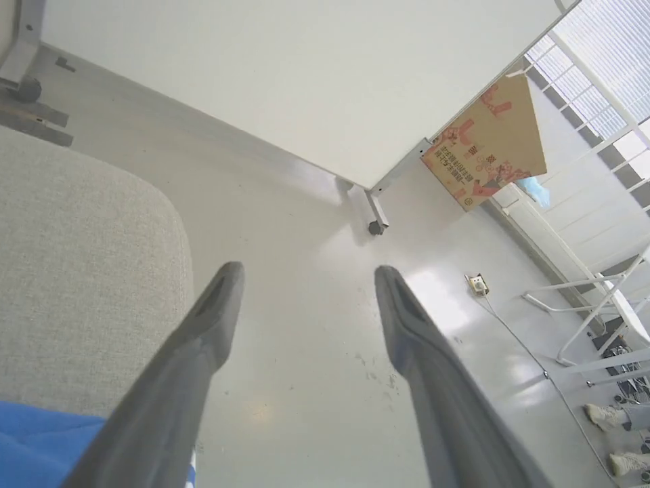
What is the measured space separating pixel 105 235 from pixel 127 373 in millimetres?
123

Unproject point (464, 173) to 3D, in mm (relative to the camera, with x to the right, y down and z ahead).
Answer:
(836, -420, 2081)

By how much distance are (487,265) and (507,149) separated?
0.635 m

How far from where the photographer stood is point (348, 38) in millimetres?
892

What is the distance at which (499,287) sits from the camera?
1783mm

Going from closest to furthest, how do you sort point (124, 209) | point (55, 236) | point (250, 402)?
point (55, 236), point (124, 209), point (250, 402)

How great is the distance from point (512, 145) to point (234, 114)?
1.535 m

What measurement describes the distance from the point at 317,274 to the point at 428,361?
0.936m

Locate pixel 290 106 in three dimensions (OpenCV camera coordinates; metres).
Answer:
(-0.107, -0.420, 1.019)

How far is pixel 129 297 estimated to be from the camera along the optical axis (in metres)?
0.260

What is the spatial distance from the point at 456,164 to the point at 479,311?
3.242ft

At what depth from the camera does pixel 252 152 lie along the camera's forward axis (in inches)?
46.04

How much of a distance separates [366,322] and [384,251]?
0.386 m

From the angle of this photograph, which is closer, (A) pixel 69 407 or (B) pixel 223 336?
(B) pixel 223 336

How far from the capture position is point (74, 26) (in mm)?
723

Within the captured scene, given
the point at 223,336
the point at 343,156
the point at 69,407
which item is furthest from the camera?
the point at 343,156

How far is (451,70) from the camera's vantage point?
1.015 meters

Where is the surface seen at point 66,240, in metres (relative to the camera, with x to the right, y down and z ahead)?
(-0.206, -0.002, 0.247)

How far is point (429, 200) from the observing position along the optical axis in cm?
193.4

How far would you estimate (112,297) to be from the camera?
0.249m

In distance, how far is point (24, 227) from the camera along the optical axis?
0.753 ft

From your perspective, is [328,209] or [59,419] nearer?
[59,419]

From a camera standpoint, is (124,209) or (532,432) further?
(532,432)
